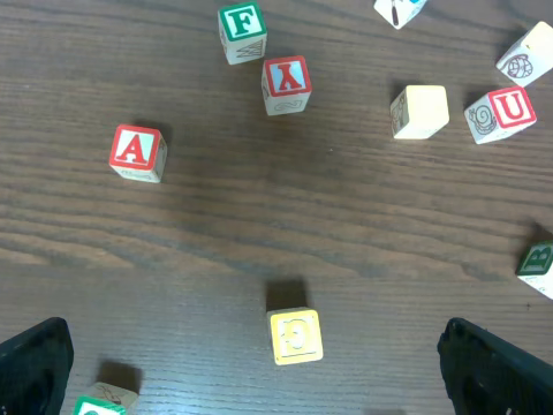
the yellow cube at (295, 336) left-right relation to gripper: right
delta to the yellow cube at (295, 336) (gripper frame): 27 mm right, 102 mm down, 103 mm forward
